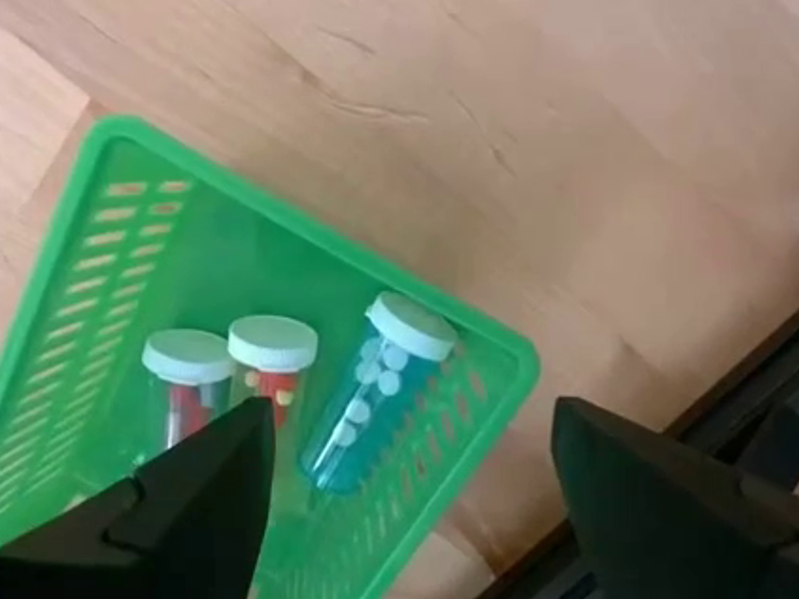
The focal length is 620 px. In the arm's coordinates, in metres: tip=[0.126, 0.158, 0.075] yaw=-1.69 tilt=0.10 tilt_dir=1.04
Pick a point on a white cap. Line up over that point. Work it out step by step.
White cap: pixel (414, 329)
Where the gripper would land: (424, 305)
Gap right in the image ≈ -0.002 m
Gap up in the image ≈ -0.005 m
Image right, in the arm's axes = (cos(yaw), sin(yaw)) = (cos(-1.69), sin(-1.69)) = (-0.119, -0.993)
Image up, in the arm's axes = (-sin(yaw), cos(yaw)) = (0.993, -0.119)
Move = gap right × image right + gap up × image up = -0.002 × (-0.119, -0.993) + (-0.005) × (0.993, -0.119) = (-0.005, 0.003) m
Goal = tip + move = (0.126, 0.158) + (-0.005, 0.003) = (0.121, 0.161) m
Length of the move = √((-0.005)² + 0.003²) = 0.006 m
Lined up before moving (within 0.02 m)? 0.006 < 0.02, so yes
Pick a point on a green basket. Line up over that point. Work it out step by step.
Green basket: pixel (180, 250)
Where the gripper would land: (424, 305)
Gap right in the image ≈ -0.076 m
Gap up in the image ≈ 0.012 m
Image right, in the arm's axes = (cos(yaw), sin(yaw)) = (cos(-1.69), sin(-1.69)) = (-0.119, -0.993)
Image up, in the arm's axes = (-sin(yaw), cos(yaw)) = (0.993, -0.119)
Move = gap right × image right + gap up × image up = -0.076 × (-0.119, -0.993) + 0.012 × (0.993, -0.119) = (0.021, 0.074) m
Goal = tip + move = (0.126, 0.158) + (0.021, 0.074) = (0.147, 0.232) m
Length of the move = √(0.021² + 0.074²) = 0.077 m
Lined up before moving (within 0.02 m)? 0.077 ≥ 0.02, so no
